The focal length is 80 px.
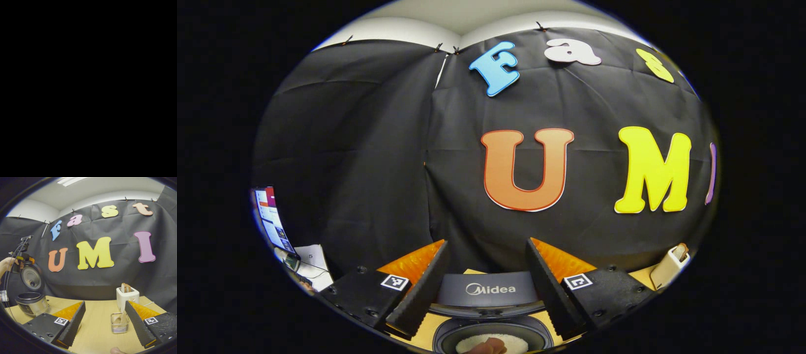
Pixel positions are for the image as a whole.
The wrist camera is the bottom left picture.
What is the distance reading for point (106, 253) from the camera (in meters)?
0.683

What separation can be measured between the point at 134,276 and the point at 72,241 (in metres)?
0.766

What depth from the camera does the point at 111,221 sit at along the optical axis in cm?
71.0

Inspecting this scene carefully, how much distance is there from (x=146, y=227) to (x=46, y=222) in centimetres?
163.6

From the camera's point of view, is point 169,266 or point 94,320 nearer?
point 94,320

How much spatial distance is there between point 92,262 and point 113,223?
1.652ft

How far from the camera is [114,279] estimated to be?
2.084ft

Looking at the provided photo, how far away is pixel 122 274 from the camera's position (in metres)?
0.608

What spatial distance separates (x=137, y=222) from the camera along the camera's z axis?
1.889ft

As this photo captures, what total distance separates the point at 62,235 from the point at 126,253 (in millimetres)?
851

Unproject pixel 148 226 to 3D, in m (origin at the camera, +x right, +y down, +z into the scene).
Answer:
(0.523, -0.443, 0.516)

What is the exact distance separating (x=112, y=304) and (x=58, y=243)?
1017 mm

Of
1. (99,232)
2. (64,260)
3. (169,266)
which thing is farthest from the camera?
(64,260)

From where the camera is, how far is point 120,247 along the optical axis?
0.631 m

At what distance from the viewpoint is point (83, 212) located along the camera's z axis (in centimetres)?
91.1

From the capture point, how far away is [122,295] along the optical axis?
0.386 m

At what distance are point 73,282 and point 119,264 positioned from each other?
489 mm

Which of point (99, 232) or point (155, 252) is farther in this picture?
point (99, 232)

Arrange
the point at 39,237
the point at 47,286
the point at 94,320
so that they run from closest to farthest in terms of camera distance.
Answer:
1. the point at 94,320
2. the point at 47,286
3. the point at 39,237

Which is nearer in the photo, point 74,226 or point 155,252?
point 155,252

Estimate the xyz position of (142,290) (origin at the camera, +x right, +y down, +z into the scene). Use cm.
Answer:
(46.6, 24.2, 56.0)

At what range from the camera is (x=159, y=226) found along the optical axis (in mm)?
460

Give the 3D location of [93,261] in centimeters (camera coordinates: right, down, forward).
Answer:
(4.1, -4.6, 73.2)
